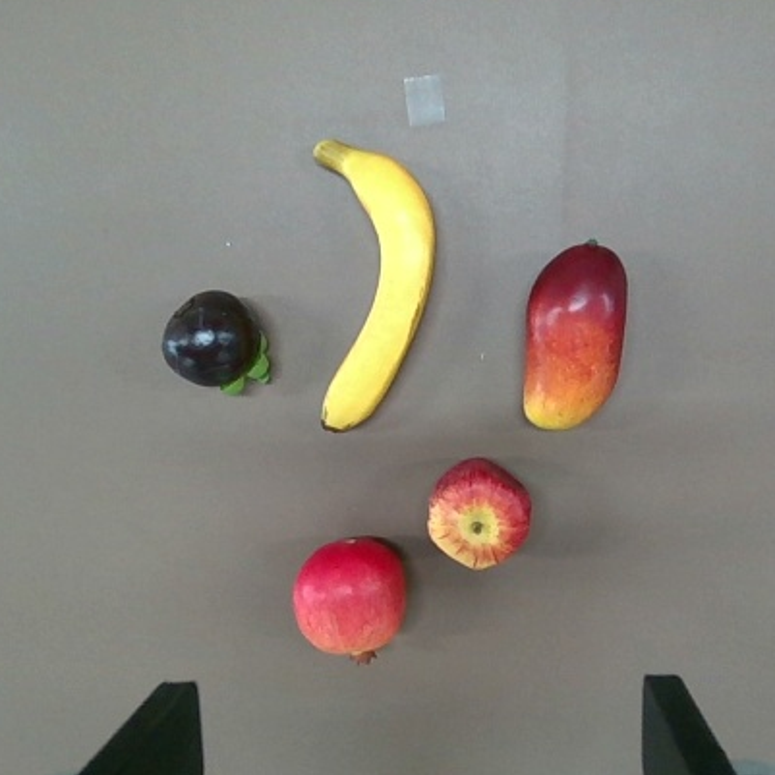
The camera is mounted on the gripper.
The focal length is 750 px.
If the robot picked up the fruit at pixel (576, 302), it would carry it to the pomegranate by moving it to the left in the frame.
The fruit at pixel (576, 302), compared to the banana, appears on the right side in the image.
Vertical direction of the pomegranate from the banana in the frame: down
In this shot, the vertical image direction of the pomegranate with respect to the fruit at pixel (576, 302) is down.
